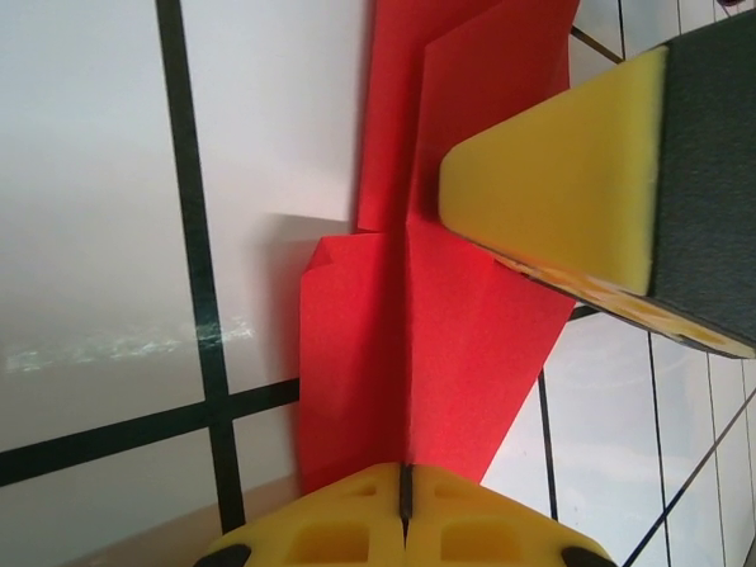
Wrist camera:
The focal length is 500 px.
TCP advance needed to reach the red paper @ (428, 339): 2.1 centimeters.
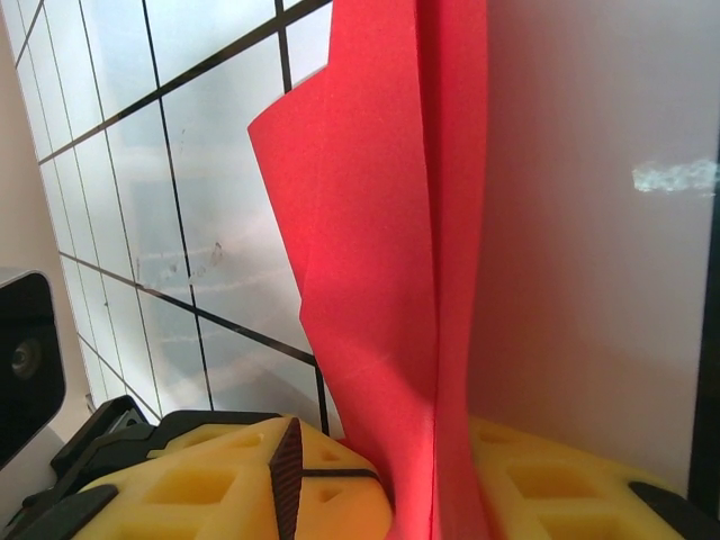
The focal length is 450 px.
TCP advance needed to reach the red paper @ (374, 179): 2.9 centimeters.
